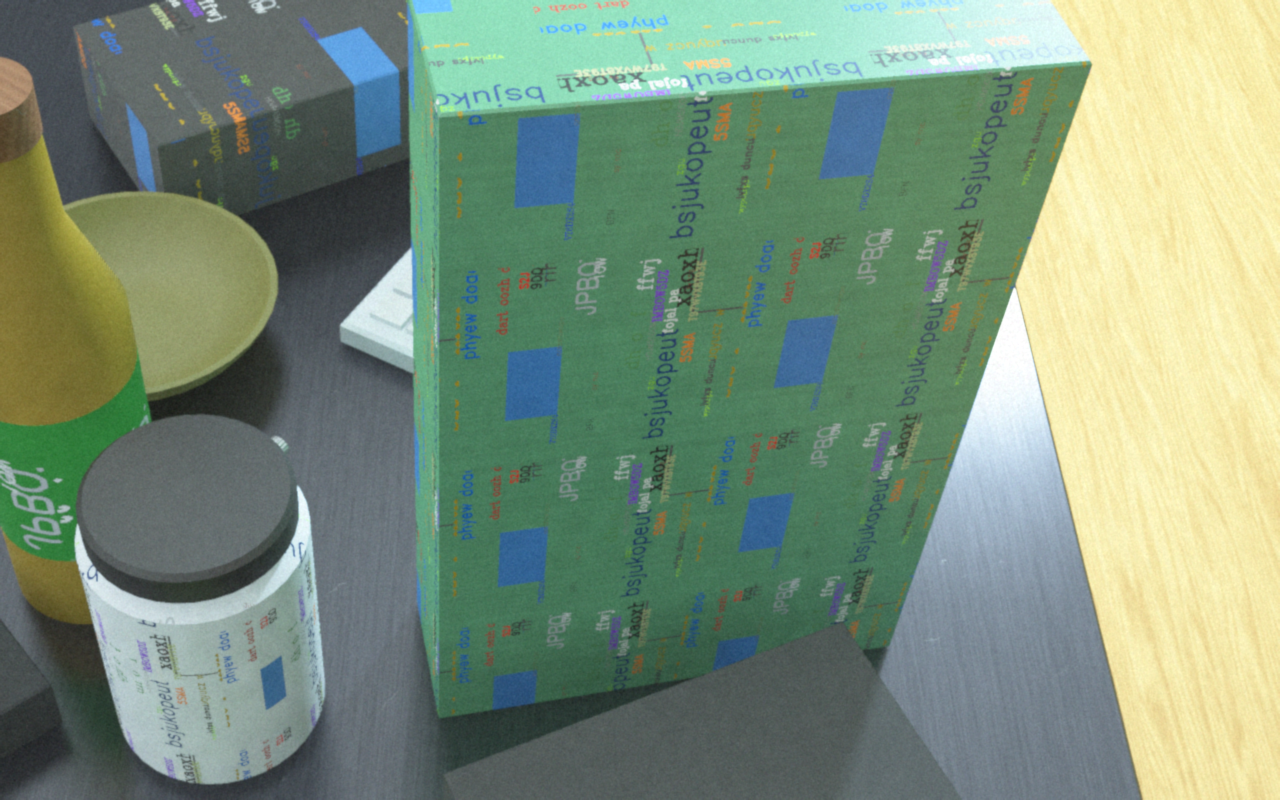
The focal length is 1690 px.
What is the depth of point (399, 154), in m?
0.837
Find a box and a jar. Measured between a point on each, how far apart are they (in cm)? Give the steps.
Box: at (249, 94), depth ≈ 77.8 cm
Jar: at (203, 596), depth ≈ 52.2 cm
Gap in the image plane ≈ 20.6 cm
Depth gap = 77.8 - 52.2 = 25.6 cm
Straight-line distance = sqrt(gap in the image plane^2 + depth gap^2) = sqrt(20.6^2 + 25.6^2) = 32.9 cm
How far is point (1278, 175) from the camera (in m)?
2.250
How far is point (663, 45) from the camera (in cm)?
44.9
